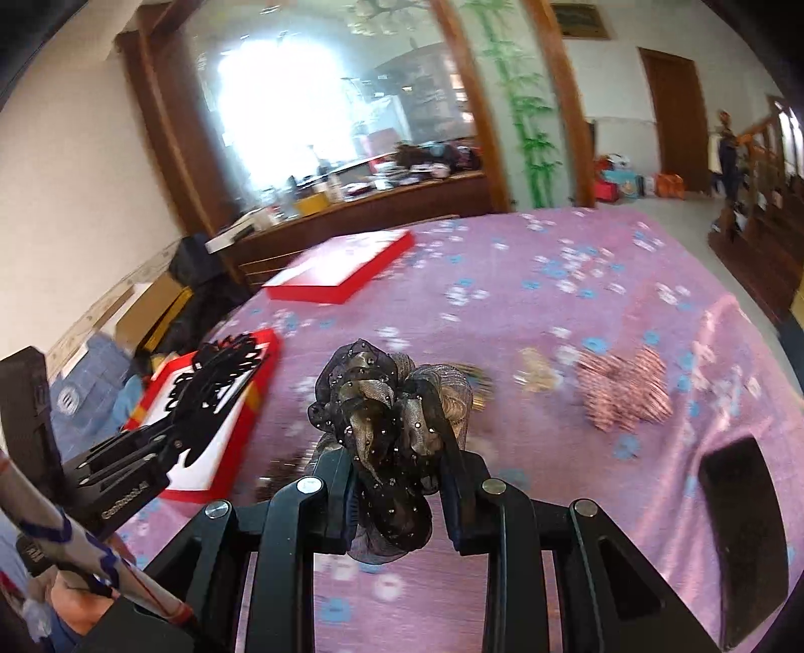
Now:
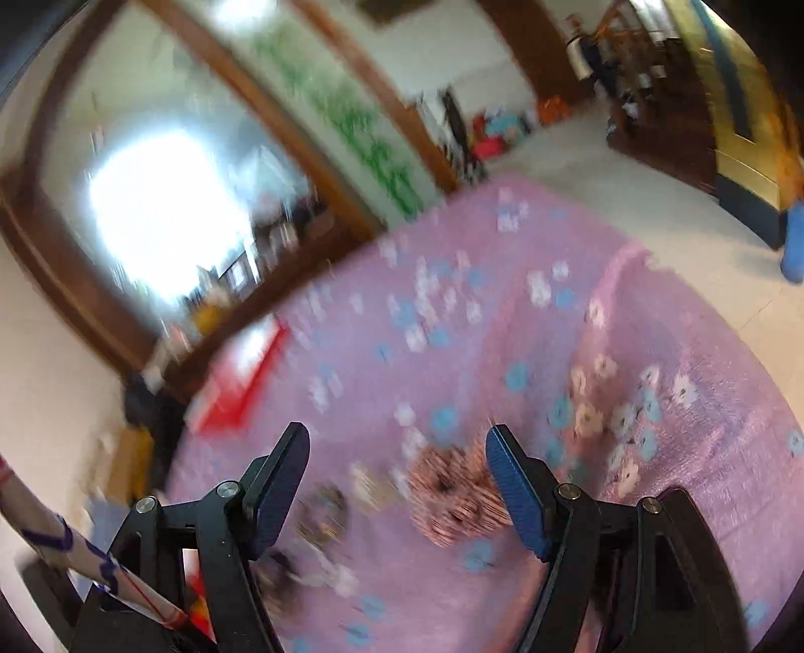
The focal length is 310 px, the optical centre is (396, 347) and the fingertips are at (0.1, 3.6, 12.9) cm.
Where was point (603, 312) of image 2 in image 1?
[712, 322]
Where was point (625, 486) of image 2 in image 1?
[722, 425]
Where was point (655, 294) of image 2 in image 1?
[744, 329]
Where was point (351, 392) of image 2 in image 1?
[497, 303]
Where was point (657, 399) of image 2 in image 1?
[739, 384]
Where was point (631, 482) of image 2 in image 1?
[725, 424]
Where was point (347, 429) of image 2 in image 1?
[495, 328]
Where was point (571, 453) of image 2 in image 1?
[692, 392]
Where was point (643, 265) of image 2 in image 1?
[739, 312]
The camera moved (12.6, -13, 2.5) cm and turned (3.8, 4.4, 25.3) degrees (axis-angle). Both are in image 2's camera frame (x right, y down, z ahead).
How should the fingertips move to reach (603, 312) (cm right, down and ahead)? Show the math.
In image 1: (712, 322)
Lens distortion: too large to triangulate
Estimated depth ≈ 21.1 cm
Right of the camera ≈ 16.9 cm
Down from the camera ≈ -2.9 cm
Offset = (right, down, depth) − fingertips = (16.9, -2.9, 21.1) − (0.1, 3.6, 12.9) = (16.8, -6.5, 8.2) cm
Between the fingers? no
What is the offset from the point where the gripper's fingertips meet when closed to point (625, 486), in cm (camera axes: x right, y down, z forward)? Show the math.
In image 1: (722, 425)
Lens distortion: too large to triangulate
Estimated depth ≈ 13.1 cm
Right of the camera ≈ 13.5 cm
Down from the camera ≈ 8.3 cm
Offset = (right, down, depth) − fingertips = (13.5, 8.3, 13.1) − (0.1, 3.6, 12.9) = (13.4, 4.7, 0.2) cm
Between the fingers? no
